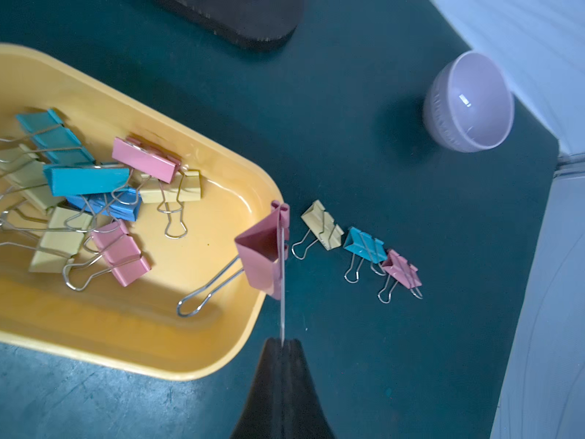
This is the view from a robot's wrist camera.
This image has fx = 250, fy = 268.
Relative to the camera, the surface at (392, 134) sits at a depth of 36.3 centimeters.
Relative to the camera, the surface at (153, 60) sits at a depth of 24.3 centimeters.
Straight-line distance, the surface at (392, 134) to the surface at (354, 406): 34.0 centimeters.
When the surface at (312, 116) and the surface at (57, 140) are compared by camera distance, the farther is the surface at (312, 116).
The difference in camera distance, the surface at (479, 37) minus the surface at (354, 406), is 8.9 centimeters.
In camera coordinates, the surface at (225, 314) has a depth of 24.5 centimeters.
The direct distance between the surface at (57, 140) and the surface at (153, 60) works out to 11.8 centimeters.
